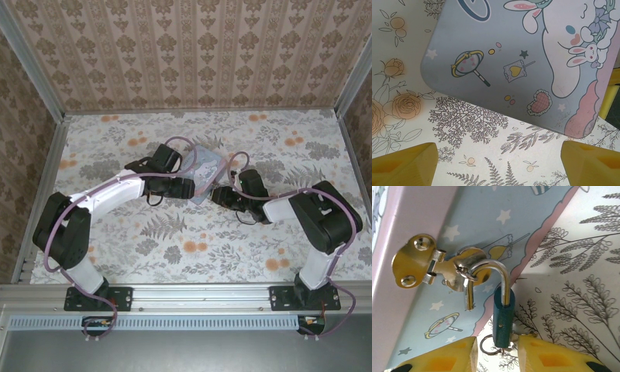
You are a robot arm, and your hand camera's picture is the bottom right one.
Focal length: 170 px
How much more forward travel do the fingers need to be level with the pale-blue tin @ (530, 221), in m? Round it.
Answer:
0.02 m
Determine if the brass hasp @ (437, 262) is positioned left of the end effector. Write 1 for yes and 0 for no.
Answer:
1
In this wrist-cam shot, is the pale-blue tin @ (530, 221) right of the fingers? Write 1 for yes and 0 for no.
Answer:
1
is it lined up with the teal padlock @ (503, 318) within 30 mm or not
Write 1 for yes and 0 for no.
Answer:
1
